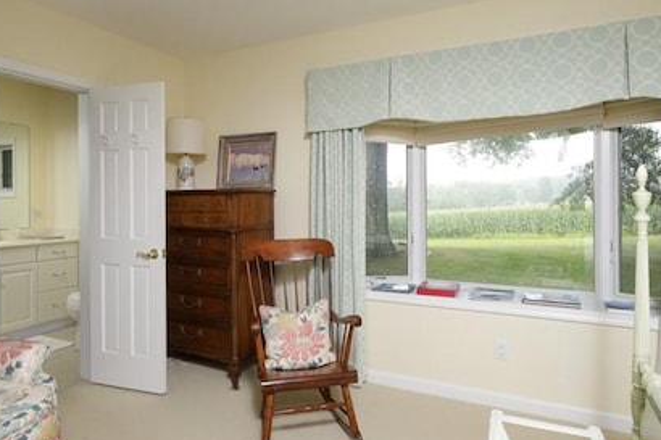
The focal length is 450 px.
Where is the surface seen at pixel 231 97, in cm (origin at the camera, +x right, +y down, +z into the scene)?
(-84, -104, 374)

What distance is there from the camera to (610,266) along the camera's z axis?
2.88 m

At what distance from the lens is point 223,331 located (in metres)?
3.23

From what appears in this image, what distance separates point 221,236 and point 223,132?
1059 millimetres

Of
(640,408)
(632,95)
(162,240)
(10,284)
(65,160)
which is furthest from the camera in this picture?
(65,160)

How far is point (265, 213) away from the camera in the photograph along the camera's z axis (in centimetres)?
344

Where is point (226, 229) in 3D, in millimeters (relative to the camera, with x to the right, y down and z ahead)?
(-741, 66, 3143)

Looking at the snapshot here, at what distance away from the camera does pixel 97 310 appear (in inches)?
124

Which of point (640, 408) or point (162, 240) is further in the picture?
point (162, 240)

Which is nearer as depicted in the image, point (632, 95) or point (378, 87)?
point (632, 95)

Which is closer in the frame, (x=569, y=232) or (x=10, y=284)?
(x=569, y=232)

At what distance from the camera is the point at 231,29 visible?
10.7ft

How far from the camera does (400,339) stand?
125 inches

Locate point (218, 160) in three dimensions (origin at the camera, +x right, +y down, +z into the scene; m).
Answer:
(-0.97, -0.51, 3.80)

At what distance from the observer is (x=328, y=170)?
326 centimetres

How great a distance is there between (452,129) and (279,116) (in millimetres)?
1318

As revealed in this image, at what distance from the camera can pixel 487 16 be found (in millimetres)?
2864

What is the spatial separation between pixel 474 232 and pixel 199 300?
2088 mm

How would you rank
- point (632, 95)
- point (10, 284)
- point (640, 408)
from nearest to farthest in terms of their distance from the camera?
point (640, 408)
point (632, 95)
point (10, 284)

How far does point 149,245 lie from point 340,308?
1395 mm

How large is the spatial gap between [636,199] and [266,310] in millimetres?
1956

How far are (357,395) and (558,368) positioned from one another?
1251mm

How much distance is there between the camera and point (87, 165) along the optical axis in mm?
3187
